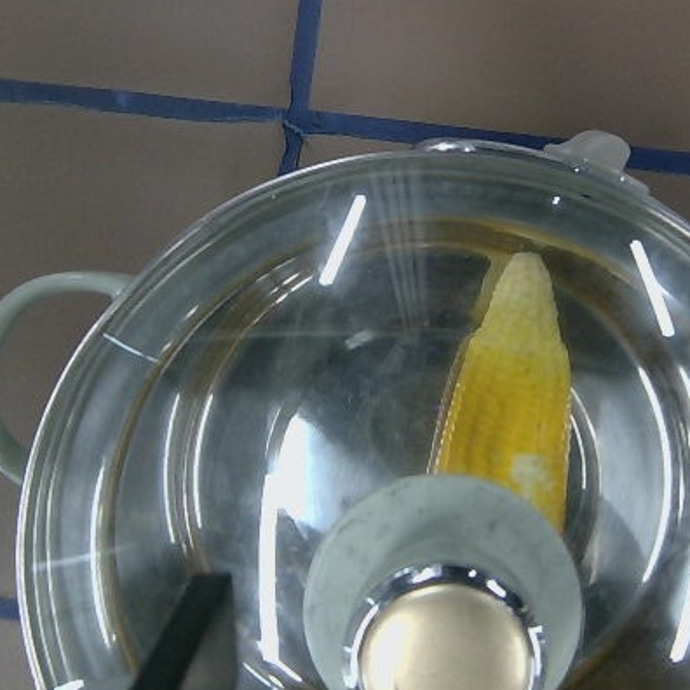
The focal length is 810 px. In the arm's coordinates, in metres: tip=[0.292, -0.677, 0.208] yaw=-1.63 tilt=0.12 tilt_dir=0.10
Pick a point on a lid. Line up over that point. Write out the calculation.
Lid: pixel (293, 363)
Spot straight below the gripper: (454, 555)
Error right in the image ≈ -0.055 m
Error up in the image ≈ 0.036 m
Image right, in the arm's axes = (cos(yaw), sin(yaw)) = (cos(-1.63), sin(-1.63)) = (-0.059, -0.998)
Image up, in the arm's axes = (-sin(yaw), cos(yaw)) = (0.998, -0.059)
Move = error right × image right + error up × image up = -0.055 × (-0.059, -0.998) + 0.036 × (0.998, -0.059) = (0.039, 0.053) m
New position = tip + move = (0.292, -0.677) + (0.039, 0.053) = (0.331, -0.624) m
Distance to move = √(0.039² + 0.053²) = 0.066 m
Lined up already (within 0.02 m)? 0.066 ≥ 0.02, so no
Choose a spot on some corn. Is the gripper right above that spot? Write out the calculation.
Corn: pixel (506, 419)
Spot straight below the gripper: (454, 555)
Error right in the image ≈ 0.022 m
Error up in the image ≈ 0.017 m
Image right, in the arm's axes = (cos(yaw), sin(yaw)) = (cos(-1.63), sin(-1.63)) = (-0.059, -0.998)
Image up, in the arm's axes = (-sin(yaw), cos(yaw)) = (0.998, -0.059)
Move = error right × image right + error up × image up = 0.022 × (-0.059, -0.998) + 0.017 × (0.998, -0.059) = (0.016, -0.023) m
New position = tip + move = (0.292, -0.677) + (0.016, -0.023) = (0.308, -0.700) m
Distance to move = √(0.016² + (-0.023)²) = 0.028 m
Lined up (within 0.02 m)? 0.028 ≥ 0.02, so no
